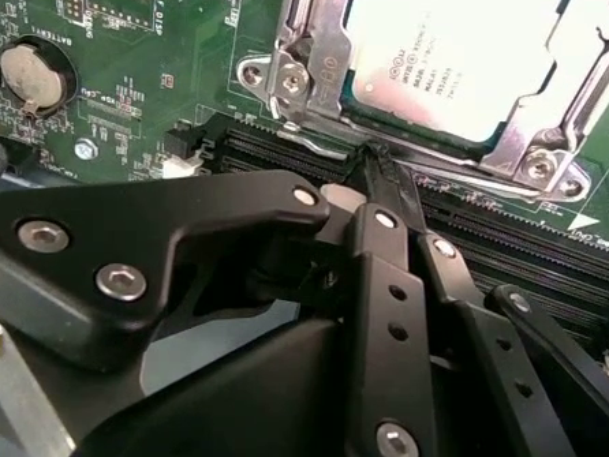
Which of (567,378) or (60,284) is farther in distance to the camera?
(567,378)

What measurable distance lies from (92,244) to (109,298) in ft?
0.035

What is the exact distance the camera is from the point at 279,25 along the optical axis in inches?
5.40

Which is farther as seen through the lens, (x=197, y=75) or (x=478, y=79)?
(x=197, y=75)

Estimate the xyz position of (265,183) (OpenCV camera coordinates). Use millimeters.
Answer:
(-8, -9, 112)

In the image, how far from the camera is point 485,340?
0.304ft

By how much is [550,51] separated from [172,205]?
0.092 meters

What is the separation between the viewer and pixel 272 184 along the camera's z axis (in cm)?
11.2

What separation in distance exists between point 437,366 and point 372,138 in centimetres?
7.4

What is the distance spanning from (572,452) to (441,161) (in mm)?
89

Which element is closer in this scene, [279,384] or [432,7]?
[279,384]

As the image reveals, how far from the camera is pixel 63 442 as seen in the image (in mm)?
65

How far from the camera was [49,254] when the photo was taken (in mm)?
74

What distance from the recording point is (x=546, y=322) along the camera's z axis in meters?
0.115

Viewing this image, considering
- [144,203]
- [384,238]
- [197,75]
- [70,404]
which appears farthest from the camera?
[197,75]

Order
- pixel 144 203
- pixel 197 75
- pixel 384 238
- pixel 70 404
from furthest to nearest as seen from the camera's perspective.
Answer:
pixel 197 75, pixel 384 238, pixel 144 203, pixel 70 404

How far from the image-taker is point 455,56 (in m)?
0.126

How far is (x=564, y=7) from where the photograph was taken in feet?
0.375

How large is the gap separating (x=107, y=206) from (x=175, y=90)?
0.285 ft

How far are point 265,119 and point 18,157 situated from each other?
0.092 meters

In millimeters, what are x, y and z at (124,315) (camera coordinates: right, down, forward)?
(-23, 11, 70)

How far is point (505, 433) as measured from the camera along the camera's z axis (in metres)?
0.076

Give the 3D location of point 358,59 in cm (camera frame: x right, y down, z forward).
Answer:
(1.4, -4.3, 13.4)
